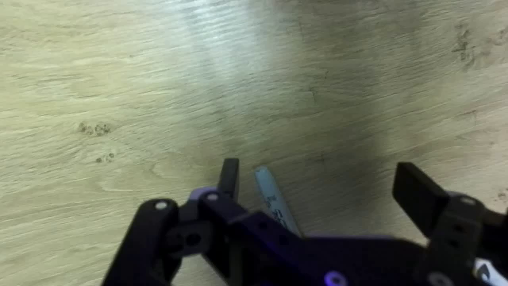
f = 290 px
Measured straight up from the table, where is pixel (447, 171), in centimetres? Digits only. 0.0
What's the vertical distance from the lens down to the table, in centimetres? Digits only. 25.4
